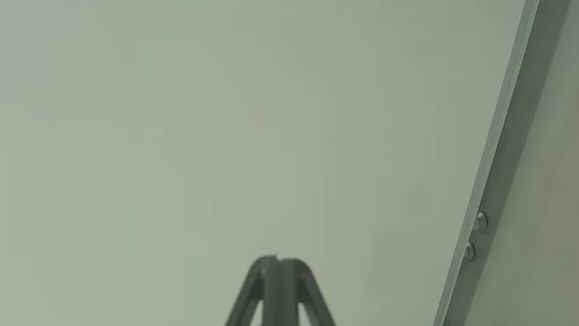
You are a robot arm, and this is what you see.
Question: Where along the depth axis is the spot at pixel (458,305), counting from the camera in m?
Answer: ~1.022 metres.

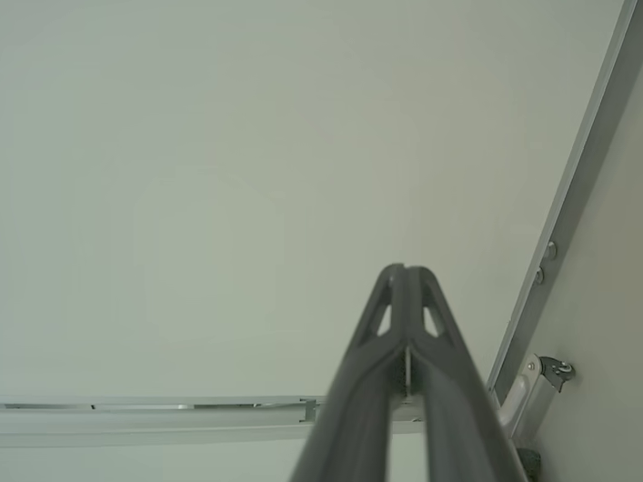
Question: Where along the depth axis is the spot at pixel (288,60), counting from the camera in m?
Answer: ~0.663 metres.

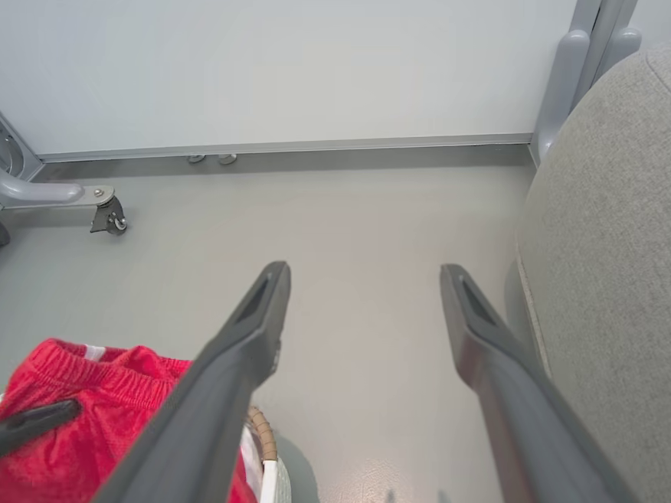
Question: Where along the depth axis is the spot at pixel (83,37), counting from the camera in m?
Answer: ~0.607 metres.

